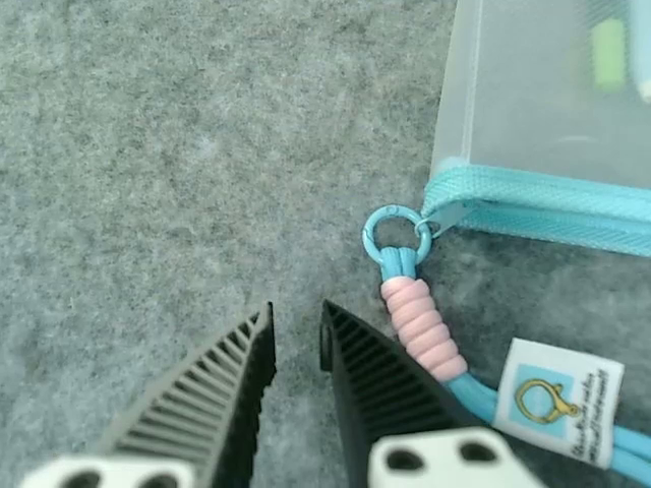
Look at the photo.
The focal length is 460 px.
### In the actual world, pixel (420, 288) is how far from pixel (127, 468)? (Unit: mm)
99 mm

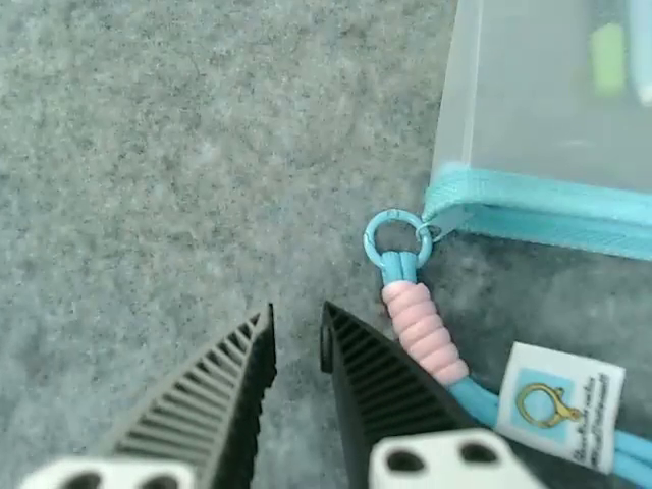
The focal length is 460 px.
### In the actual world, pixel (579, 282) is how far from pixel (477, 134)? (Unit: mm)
63 mm

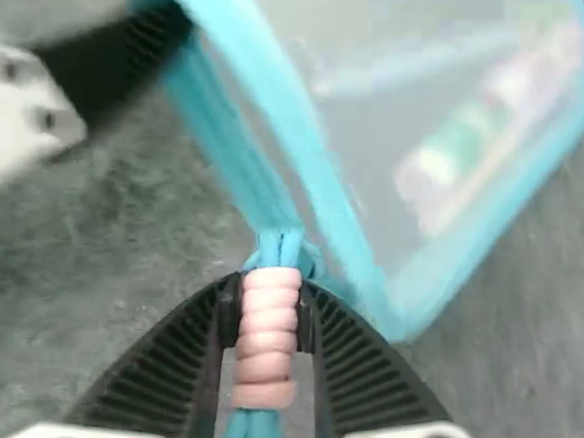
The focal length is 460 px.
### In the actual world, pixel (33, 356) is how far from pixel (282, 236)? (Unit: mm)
150 mm

